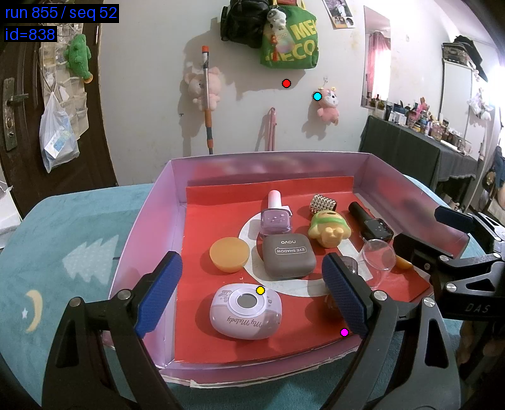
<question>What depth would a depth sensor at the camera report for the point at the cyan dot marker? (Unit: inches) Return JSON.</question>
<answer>{"value_in": 42.2}</answer>
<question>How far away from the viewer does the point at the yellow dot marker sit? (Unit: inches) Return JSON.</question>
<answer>{"value_in": 5.3}</answer>
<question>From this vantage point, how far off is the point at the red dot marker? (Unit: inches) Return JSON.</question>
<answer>{"value_in": 39.4}</answer>
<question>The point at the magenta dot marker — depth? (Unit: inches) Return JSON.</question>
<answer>{"value_in": 4.6}</answer>
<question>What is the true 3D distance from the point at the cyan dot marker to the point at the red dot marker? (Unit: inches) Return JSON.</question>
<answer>{"value_in": 8.6}</answer>
